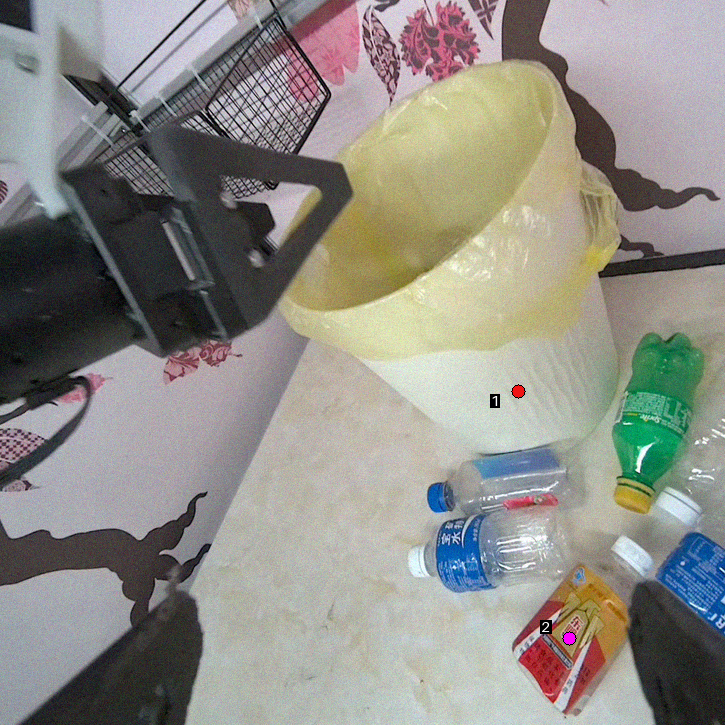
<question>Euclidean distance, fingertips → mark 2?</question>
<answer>31.9 cm</answer>
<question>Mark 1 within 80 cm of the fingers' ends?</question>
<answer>Yes</answer>
